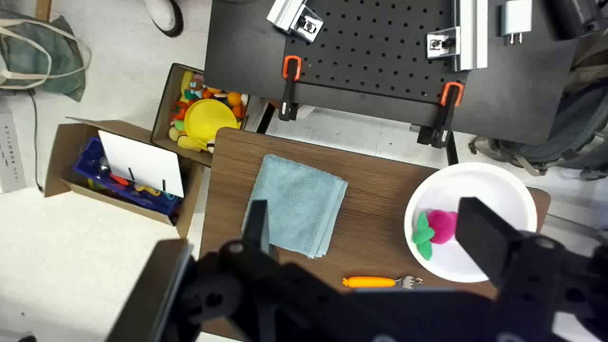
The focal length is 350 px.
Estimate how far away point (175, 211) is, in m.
1.316
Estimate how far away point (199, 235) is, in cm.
143.2
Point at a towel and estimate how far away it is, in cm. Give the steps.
Pixel: (302, 191)
Opposite edges: (252, 193), (335, 220)
Span in the image = sqrt((335 - 252)**2 + (220 - 193)**2) = 87 px
Actual span ~ 16.5 cm
Distance from the camera = focal length * actual span / span in the image = 350 * 16.5 / 87 = 66.4 cm
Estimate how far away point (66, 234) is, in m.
1.533
